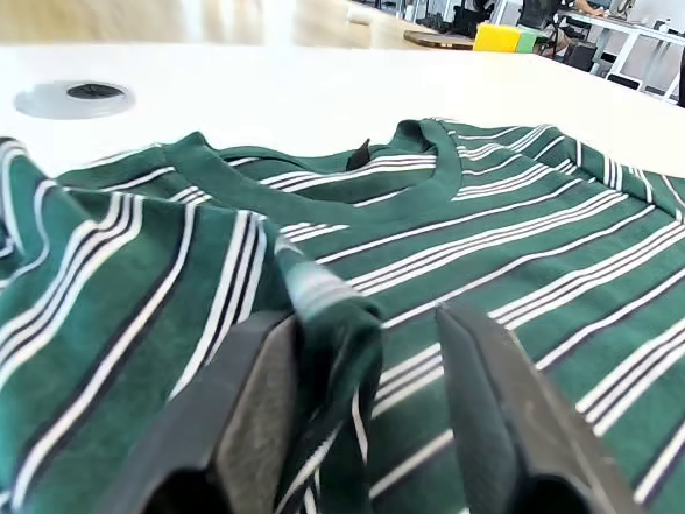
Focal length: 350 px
measured depth of pixel (677,509) - 3.5 inches
nearest to cam (pixel (564,290)|pixel (44,389)) - pixel (44,389)
estimated depth of pixel (107,174) - 6.3 inches
lens-to-pixel (204,326) distance - 4.3 inches
foreground pick, pixel (622,324) vs pixel (611,388) - pixel (611,388)
